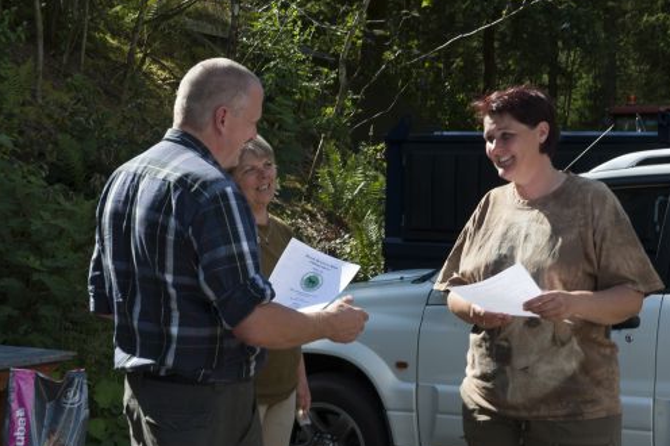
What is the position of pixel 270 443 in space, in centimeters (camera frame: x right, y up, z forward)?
(-25, -85, 439)

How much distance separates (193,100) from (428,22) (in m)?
21.9

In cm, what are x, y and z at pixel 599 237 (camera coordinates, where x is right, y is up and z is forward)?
(83, -4, 358)

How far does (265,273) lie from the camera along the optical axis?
4.40 m

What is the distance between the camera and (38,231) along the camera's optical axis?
7602mm

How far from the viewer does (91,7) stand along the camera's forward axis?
45.6 ft

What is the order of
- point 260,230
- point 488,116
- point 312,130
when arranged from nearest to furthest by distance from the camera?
point 488,116
point 260,230
point 312,130

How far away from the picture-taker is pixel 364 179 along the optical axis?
1445 cm

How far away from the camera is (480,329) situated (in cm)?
379

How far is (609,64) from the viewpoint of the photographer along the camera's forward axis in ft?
99.0

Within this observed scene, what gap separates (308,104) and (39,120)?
3597 mm

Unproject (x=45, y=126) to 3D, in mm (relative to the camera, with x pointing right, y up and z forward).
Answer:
(-2925, 975, 11541)

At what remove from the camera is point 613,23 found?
30.1 metres

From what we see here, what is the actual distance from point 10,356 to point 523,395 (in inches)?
96.5

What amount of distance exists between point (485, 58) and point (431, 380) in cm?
2012

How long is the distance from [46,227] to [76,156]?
2423mm

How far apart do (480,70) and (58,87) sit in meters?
16.5

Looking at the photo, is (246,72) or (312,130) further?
(312,130)

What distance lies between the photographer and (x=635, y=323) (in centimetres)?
453

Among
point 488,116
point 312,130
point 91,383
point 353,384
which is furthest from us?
point 312,130

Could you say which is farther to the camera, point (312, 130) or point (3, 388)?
point (312, 130)

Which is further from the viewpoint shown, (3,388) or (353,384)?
(353,384)

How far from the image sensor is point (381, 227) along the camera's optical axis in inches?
492
